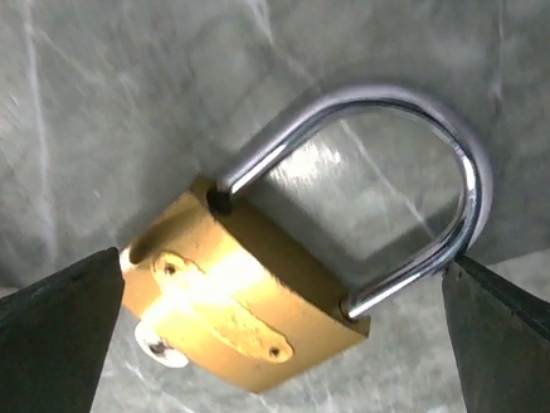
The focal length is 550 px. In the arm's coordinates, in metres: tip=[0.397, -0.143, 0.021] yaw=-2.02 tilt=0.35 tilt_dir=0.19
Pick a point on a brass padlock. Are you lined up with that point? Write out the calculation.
Brass padlock: pixel (237, 300)
Spot straight below the gripper: (279, 262)
Error right in the image ~ -0.010 m
Error up in the image ~ -0.007 m
Image right, in the arm's axes = (cos(yaw), sin(yaw)) = (cos(-2.02), sin(-2.02)) = (-0.434, -0.901)
Image up, in the arm's axes = (-sin(yaw), cos(yaw)) = (0.901, -0.434)
Move = error right * image right + error up * image up = -0.010 * (-0.434, -0.901) + (-0.007) * (0.901, -0.434) = (-0.002, 0.012) m
Goal = tip + move = (0.397, -0.143) + (-0.002, 0.012) = (0.395, -0.131) m
Distance to move = sqrt((-0.002)**2 + 0.012**2) = 0.012 m
Lined up (within 0.02 m)? 0.012 < 0.02, so yes
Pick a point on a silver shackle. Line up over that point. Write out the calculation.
Silver shackle: pixel (300, 121)
Spot straight below the gripper: (279, 262)
Error right in the image ~ 0.004 m
Error up in the image ~ 0.038 m
Image right, in the arm's axes = (cos(yaw), sin(yaw)) = (cos(-2.02), sin(-2.02)) = (-0.434, -0.901)
Image up, in the arm's axes = (-sin(yaw), cos(yaw)) = (0.901, -0.434)
Move = error right * image right + error up * image up = 0.004 * (-0.434, -0.901) + 0.038 * (0.901, -0.434) = (0.033, -0.020) m
Goal = tip + move = (0.397, -0.143) + (0.033, -0.020) = (0.430, -0.163) m
Distance to move = sqrt(0.033**2 + (-0.020)**2) = 0.039 m
Lined up before moving (within 0.02 m)? 0.039 >= 0.02, so no
